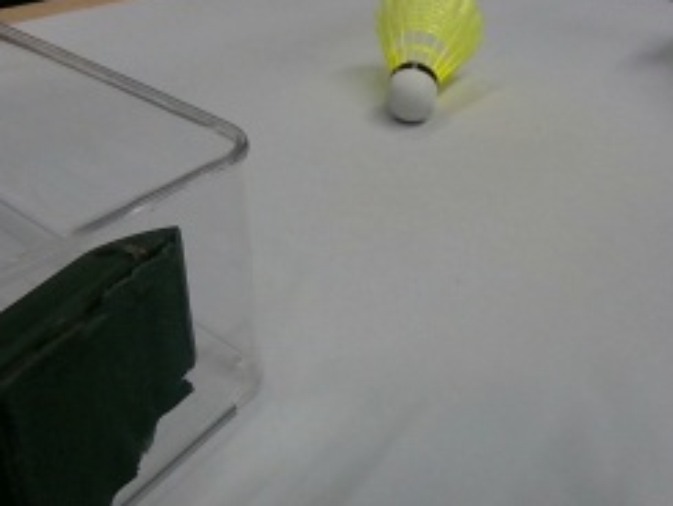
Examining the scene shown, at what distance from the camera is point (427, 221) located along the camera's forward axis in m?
0.244

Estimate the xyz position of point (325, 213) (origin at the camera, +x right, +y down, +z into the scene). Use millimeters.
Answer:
(-3, -16, 247)

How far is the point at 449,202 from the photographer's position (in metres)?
0.256

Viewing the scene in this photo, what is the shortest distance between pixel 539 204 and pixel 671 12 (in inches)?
15.08

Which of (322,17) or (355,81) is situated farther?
(322,17)

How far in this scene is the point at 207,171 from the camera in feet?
0.409

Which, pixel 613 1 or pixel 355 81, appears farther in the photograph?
pixel 613 1

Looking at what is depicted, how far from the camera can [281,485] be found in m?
0.157

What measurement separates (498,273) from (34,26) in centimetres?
34.4

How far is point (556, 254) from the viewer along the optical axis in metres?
0.229

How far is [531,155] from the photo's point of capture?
0.290 m

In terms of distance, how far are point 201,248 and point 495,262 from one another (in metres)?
0.128

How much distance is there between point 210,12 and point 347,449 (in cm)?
36.8

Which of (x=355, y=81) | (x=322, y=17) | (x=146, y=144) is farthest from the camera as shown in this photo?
(x=322, y=17)

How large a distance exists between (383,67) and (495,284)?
20.6 cm

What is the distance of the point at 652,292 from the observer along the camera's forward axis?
21.2cm

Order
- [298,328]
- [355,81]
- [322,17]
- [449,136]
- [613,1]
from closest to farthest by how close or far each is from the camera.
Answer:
[298,328] → [449,136] → [355,81] → [322,17] → [613,1]

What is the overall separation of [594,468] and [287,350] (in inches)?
3.81

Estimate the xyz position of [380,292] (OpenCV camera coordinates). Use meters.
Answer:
(0.016, 0.014, 0.211)

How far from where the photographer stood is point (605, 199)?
0.854 ft

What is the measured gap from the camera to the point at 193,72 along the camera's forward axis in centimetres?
35.5

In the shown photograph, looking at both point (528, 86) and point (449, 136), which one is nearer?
point (449, 136)

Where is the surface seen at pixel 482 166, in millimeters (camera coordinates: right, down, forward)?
(71, -42, 281)
